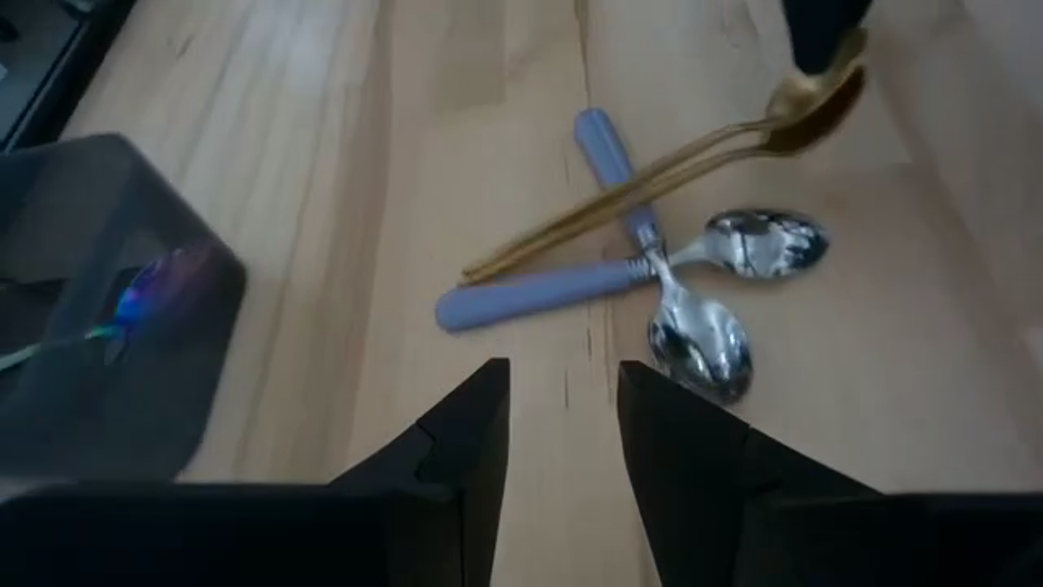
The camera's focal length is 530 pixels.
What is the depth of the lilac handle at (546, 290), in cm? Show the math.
Physical span ≈ 8.7 cm
Endpoints: (435, 314), (634, 272)
Span in the image = √((634 - 435)² + (314 - 272)²) = 203 px
Depth = focal length × physical span / span in the image = 530 × 8.7 / 203 = 22.7 cm
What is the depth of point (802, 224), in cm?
21.7
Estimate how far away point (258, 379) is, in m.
0.241
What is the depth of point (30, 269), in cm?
29.9
